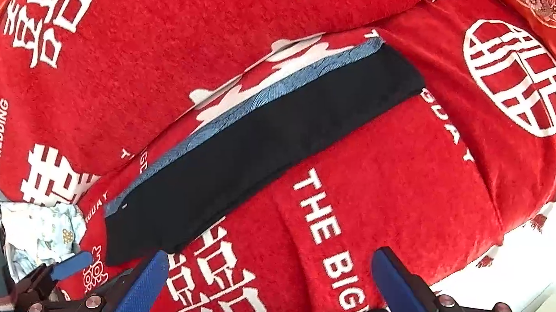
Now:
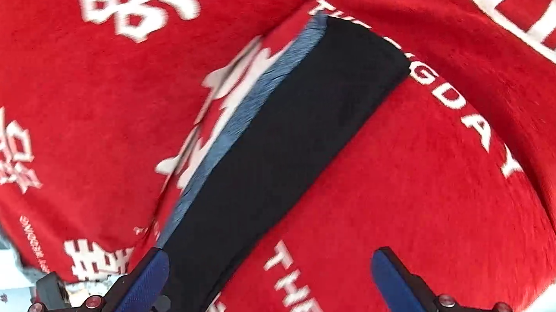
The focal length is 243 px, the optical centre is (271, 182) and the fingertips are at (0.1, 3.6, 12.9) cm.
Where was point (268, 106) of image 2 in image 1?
[324, 77]
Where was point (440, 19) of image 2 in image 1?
[447, 72]
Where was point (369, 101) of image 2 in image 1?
[396, 98]
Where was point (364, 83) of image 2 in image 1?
[396, 86]
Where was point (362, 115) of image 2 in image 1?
[388, 105]
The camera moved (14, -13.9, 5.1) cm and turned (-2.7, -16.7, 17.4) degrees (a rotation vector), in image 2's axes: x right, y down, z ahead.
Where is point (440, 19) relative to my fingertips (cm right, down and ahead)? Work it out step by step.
Match in image 1: (447, 72)
Lens distortion: too large to triangulate
Depth by eye ≈ 14.8 cm
Right of the camera ≈ 16.2 cm
Down from the camera ≈ -15.6 cm
Offset = (right, down, depth) − fingertips = (16.2, -15.6, 14.8) − (0.1, 3.6, 12.9) = (16.1, -19.2, 1.9) cm
If I closed now, would that point be between the fingertips? no
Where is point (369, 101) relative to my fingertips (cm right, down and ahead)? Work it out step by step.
Match in image 1: (396, 98)
Lens distortion: too large to triangulate
Depth by eye ≈ 18.3 cm
Right of the camera ≈ 8.2 cm
Down from the camera ≈ -6.8 cm
Offset = (right, down, depth) − fingertips = (8.2, -6.8, 18.3) − (0.1, 3.6, 12.9) = (8.1, -10.4, 5.4) cm
If I closed now, would that point be between the fingertips? no
